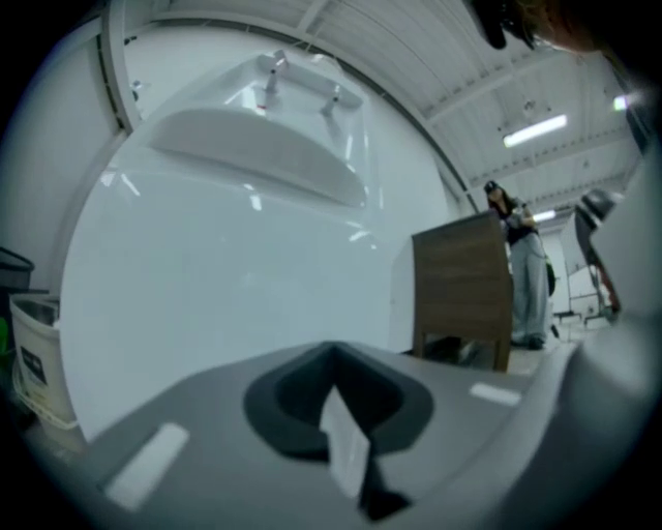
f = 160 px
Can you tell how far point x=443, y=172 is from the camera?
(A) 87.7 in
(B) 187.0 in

(A) 87.7 in

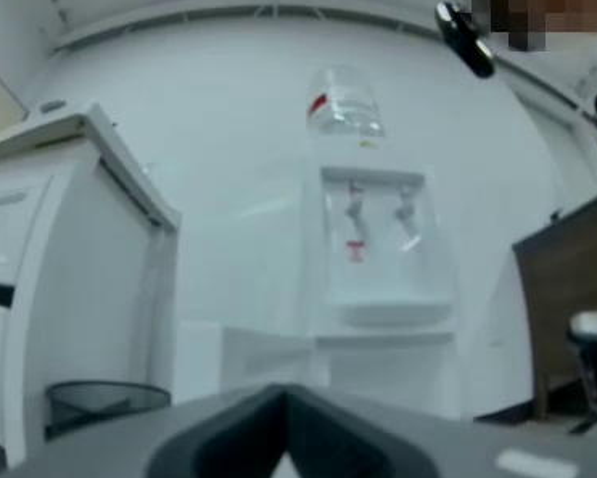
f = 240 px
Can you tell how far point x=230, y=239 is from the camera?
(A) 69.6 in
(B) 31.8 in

(B) 31.8 in

